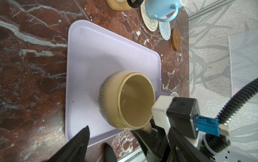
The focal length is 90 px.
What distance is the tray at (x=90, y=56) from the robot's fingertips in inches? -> 6.1
